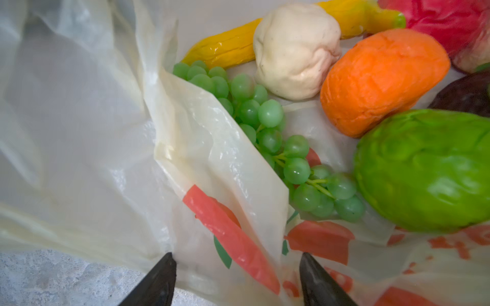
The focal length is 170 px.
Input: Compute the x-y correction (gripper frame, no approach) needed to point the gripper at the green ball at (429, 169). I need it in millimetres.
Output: right: 101 mm; up: 44 mm
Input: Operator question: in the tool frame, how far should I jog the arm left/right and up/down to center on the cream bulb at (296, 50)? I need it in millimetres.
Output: right: 41 mm; up: 99 mm
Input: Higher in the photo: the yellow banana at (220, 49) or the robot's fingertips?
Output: the yellow banana at (220, 49)
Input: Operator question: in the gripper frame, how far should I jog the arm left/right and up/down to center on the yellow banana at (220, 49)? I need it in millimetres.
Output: left: 19 mm; up: 104 mm
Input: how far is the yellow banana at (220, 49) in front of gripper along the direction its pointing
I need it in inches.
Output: 5.2 in
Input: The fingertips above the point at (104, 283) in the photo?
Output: yes
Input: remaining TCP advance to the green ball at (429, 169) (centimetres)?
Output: 1.8 cm
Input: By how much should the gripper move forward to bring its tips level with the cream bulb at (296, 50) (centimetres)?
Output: 8.1 cm
